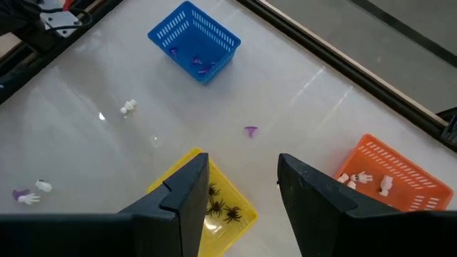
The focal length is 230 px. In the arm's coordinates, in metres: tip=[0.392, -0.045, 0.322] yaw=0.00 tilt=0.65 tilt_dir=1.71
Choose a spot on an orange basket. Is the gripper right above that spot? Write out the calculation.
Orange basket: pixel (419, 193)
Going straight down, the gripper lands at: (251, 187)
Error right in the image ~ 0.287 m
Error up in the image ~ -0.011 m
Image right, in the arm's axes = (cos(yaw), sin(yaw)) = (cos(0.00), sin(0.00)) = (1.000, 0.000)
Image up, in the arm's axes = (-sin(yaw), cos(yaw)) = (0.000, 1.000)
Move = error right * image right + error up * image up = 0.287 * (1.000, 0.000) + (-0.011) * (0.000, 1.000) = (0.287, -0.011) m
Goal = tip + move = (0.392, -0.045) + (0.287, -0.011) = (0.679, -0.056) m
Distance to move = sqrt(0.287**2 + (-0.011)**2) = 0.287 m
Lined up (within 0.02 m)? 0.287 >= 0.02, so no
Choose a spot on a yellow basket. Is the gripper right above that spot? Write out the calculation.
Yellow basket: pixel (221, 234)
Going straight down, the gripper lands at: (251, 187)
Error right in the image ~ -0.051 m
Error up in the image ~ -0.079 m
Image right, in the arm's axes = (cos(yaw), sin(yaw)) = (cos(0.00), sin(0.00)) = (1.000, 0.000)
Image up, in the arm's axes = (-sin(yaw), cos(yaw)) = (0.000, 1.000)
Move = error right * image right + error up * image up = -0.051 * (1.000, 0.000) + (-0.079) * (0.000, 1.000) = (-0.051, -0.079) m
Goal = tip + move = (0.392, -0.045) + (-0.051, -0.079) = (0.341, -0.124) m
Distance to move = sqrt((-0.051)**2 + (-0.079)**2) = 0.094 m
Lined up (within 0.02 m)? 0.094 >= 0.02, so no
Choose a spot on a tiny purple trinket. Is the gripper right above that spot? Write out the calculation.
Tiny purple trinket: pixel (251, 128)
Going straight down, the gripper lands at: (251, 187)
Error right in the image ~ 0.004 m
Error up in the image ~ 0.109 m
Image right, in the arm's axes = (cos(yaw), sin(yaw)) = (cos(0.00), sin(0.00)) = (1.000, 0.000)
Image up, in the arm's axes = (-sin(yaw), cos(yaw)) = (0.000, 1.000)
Move = error right * image right + error up * image up = 0.004 * (1.000, 0.000) + 0.109 * (0.000, 1.000) = (0.004, 0.109) m
Goal = tip + move = (0.392, -0.045) + (0.004, 0.109) = (0.396, 0.064) m
Distance to move = sqrt(0.004**2 + 0.109**2) = 0.109 m
Lined up (within 0.02 m)? 0.109 >= 0.02, so no
